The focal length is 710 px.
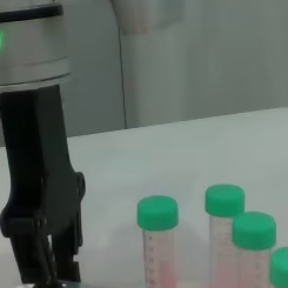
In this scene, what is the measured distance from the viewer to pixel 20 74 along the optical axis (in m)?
0.403

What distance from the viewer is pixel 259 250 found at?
0.341 metres

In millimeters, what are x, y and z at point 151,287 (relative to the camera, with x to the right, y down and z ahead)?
(4, 74, 377)

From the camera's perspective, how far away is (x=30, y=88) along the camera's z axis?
1.331 feet

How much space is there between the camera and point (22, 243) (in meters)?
0.430

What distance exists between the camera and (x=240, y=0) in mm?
1290

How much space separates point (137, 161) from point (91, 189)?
0.271ft

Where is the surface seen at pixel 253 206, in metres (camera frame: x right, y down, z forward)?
(0.098, 0.056, 0.643)

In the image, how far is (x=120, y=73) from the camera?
2.113 m

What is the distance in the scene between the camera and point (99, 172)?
724 millimetres

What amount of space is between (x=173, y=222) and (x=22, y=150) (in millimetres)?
110

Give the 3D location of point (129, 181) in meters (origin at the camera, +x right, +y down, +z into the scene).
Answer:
(-0.014, 0.037, 0.700)

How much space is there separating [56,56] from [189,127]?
0.449 m

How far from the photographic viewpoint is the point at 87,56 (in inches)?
82.31

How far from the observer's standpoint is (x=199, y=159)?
0.752 metres
